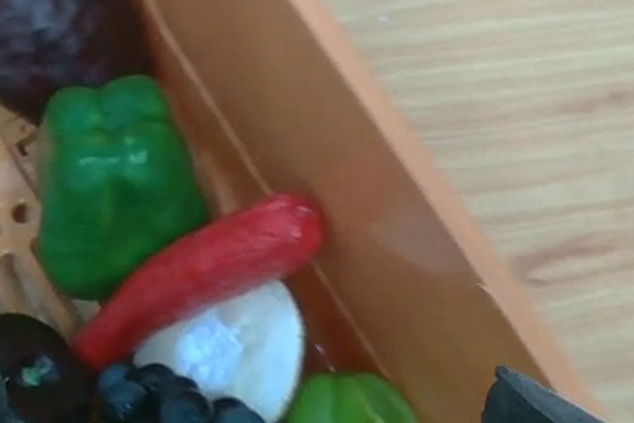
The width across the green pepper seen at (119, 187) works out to 5 centimeters.
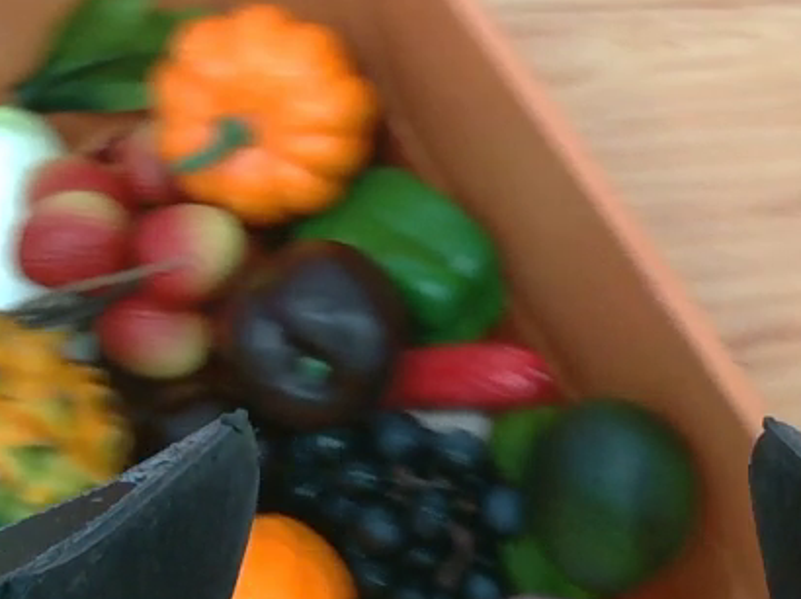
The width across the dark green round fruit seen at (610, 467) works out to 5 centimeters.
